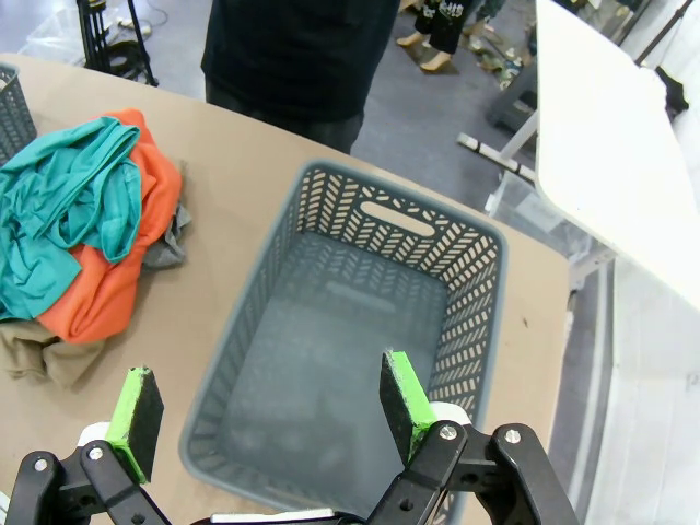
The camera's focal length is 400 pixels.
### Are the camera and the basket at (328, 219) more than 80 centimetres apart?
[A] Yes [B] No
B

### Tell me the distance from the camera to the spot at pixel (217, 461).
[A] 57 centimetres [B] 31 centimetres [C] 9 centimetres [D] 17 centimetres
B

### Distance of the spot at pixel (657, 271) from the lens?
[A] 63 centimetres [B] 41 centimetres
A

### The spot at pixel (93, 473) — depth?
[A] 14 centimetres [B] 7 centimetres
B

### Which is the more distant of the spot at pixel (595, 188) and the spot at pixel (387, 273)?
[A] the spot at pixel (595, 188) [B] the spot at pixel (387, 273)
A

